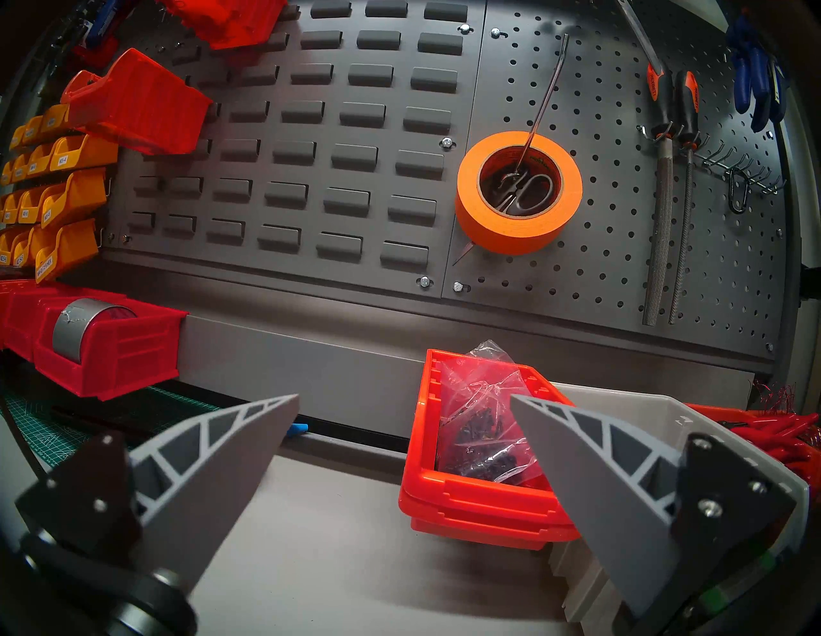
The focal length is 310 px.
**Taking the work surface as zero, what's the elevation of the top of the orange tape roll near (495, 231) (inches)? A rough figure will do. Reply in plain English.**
Measured up from the work surface, the highest point of the orange tape roll near (495, 231) is at 15 in.

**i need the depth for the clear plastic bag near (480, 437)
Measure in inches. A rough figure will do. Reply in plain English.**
The camera's distance to the clear plastic bag near (480, 437) comes out to 9 in.

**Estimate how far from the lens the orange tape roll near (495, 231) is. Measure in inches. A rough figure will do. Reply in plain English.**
The estimated depth of the orange tape roll near (495, 231) from the camera is 10 in.

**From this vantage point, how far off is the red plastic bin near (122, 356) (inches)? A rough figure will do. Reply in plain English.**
The distance between the lens and the red plastic bin near (122, 356) is 10 in.

